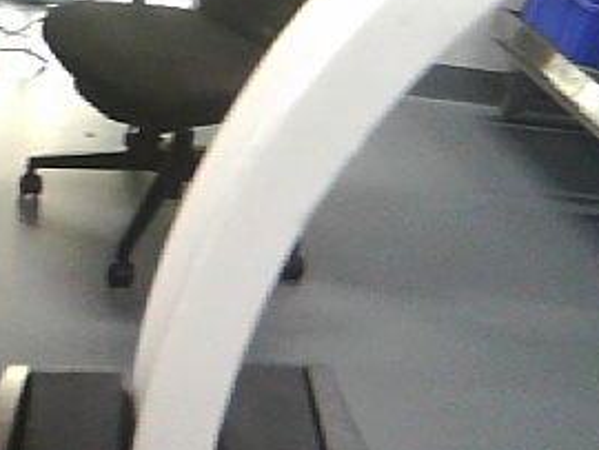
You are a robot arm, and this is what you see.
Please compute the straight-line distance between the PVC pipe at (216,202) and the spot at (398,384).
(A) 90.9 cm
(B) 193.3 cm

B

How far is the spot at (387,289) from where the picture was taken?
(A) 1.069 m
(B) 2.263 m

B

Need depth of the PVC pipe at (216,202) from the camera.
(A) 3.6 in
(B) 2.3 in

A

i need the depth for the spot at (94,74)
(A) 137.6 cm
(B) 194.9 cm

B

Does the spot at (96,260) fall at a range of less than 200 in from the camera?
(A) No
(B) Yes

B

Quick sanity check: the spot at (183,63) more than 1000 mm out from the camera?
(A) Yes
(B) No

A

